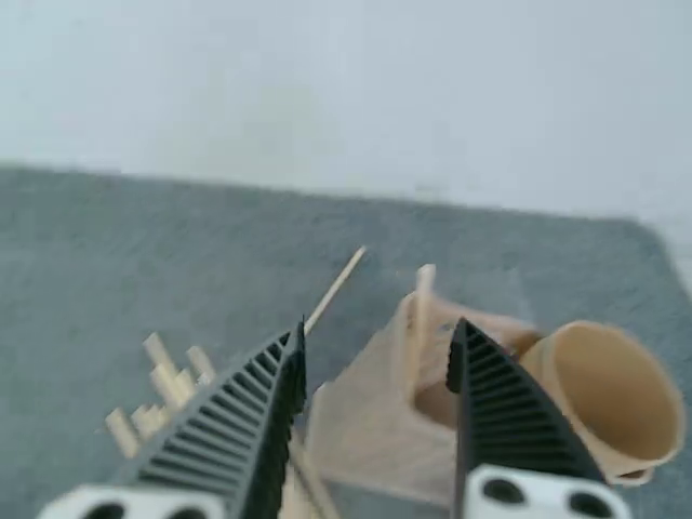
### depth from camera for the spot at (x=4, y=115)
About 36.5 centimetres.

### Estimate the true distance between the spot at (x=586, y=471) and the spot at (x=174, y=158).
About 42.0 centimetres.

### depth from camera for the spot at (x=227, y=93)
About 38.5 centimetres.

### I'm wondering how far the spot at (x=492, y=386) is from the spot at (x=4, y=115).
About 41.1 centimetres.

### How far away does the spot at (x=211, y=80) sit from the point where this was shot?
About 37.3 centimetres.

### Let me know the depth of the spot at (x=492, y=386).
About 9.9 centimetres.

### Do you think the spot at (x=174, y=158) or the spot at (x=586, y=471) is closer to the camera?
The spot at (x=586, y=471).

